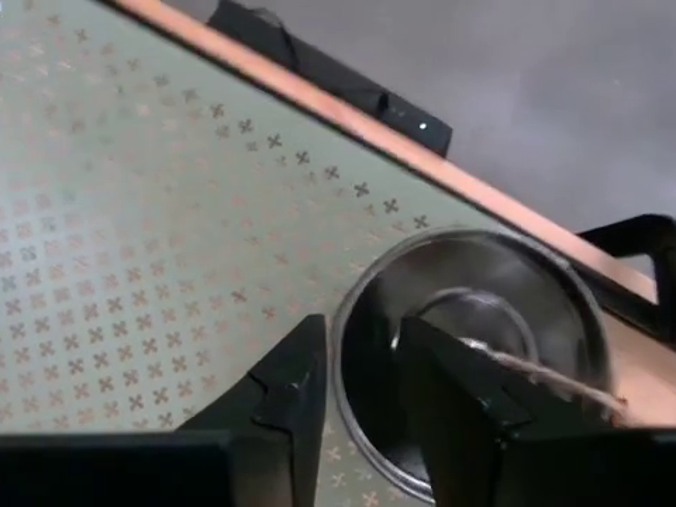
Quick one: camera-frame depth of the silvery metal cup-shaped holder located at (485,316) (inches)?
I'd estimate 5.1 in.
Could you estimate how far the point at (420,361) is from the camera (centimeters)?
The camera is 8.8 cm from the point at (420,361).
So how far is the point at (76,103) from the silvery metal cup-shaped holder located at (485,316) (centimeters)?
Estimated: 21.2 cm.
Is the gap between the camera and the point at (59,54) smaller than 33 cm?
Yes
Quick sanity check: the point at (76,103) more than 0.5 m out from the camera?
No
